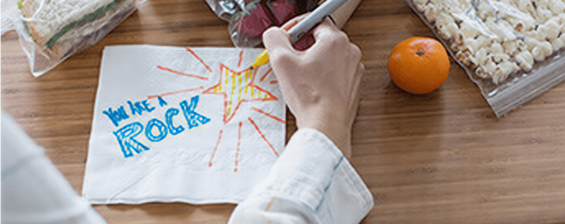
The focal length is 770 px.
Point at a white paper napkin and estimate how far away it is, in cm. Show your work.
Position in the image: (182, 125)
Endpoints: (89, 143), (284, 106)
Size in the image = √((284 - 89)² + (143 - 106)²) = 198 px
True size ≈ 17.0 cm
Depth = focal length · true size / size in the image = 770 · 17.0 / 198 = 66.1 cm
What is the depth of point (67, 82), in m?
0.687
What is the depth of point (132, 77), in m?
0.689
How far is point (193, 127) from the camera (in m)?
0.662
